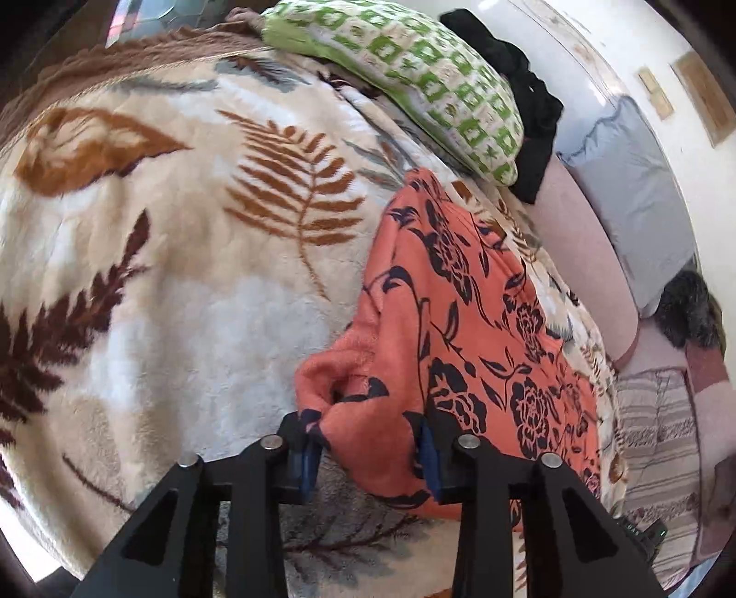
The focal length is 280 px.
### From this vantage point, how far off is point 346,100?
0.310 m

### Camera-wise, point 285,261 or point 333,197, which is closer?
Point 285,261

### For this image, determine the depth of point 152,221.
0.102 m

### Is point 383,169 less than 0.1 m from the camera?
No

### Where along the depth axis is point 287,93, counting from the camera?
0.248 m

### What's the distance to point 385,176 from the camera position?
0.271 m

